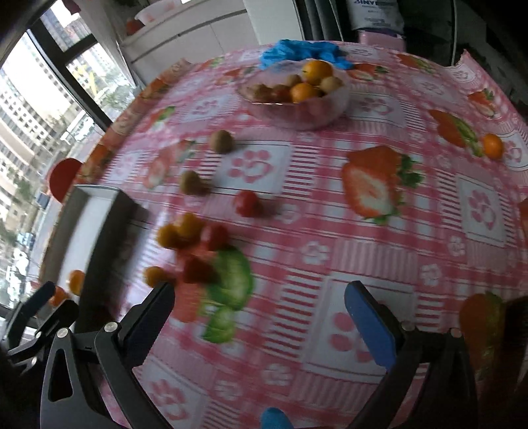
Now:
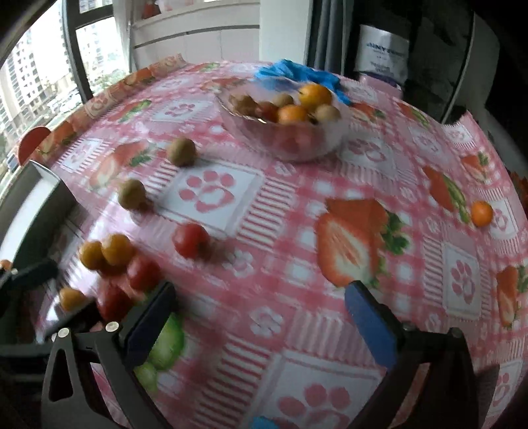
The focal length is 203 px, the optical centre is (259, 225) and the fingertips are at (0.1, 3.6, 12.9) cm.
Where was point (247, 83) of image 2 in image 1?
[257, 72]
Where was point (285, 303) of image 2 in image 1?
[327, 235]
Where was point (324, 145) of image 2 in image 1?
[334, 111]
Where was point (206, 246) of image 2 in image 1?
[260, 206]
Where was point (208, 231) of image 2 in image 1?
[259, 195]
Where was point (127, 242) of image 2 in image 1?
[195, 218]
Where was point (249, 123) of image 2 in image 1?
[269, 107]
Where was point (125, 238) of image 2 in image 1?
[193, 216]
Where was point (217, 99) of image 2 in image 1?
[236, 92]
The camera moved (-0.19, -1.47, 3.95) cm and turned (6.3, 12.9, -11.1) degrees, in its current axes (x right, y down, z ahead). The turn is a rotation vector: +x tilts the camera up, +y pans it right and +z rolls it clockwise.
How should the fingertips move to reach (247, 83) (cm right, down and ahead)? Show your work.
In image 1: (257, 72)
Lens distortion: too large to triangulate
Estimated depth ≈ 18.1 cm
Right of the camera ≈ -1.2 cm
Down from the camera ≈ -15.4 cm
From the fingertips = (right, down, depth) − fingertips = (-1.2, -15.4, 18.1) − (0.1, 3.6, 12.9) = (-1.3, -19.0, 5.2) cm
Between the fingers? no
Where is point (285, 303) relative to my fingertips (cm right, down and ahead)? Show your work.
In image 1: (327, 235)
Lens distortion: too large to triangulate
Estimated depth ≈ 11.2 cm
Right of the camera ≈ 1.6 cm
Down from the camera ≈ 4.5 cm
From the fingertips = (right, down, depth) − fingertips = (1.6, 4.5, 11.2) − (0.1, 3.6, 12.9) = (1.5, 0.9, -1.7) cm
Between the fingers? yes
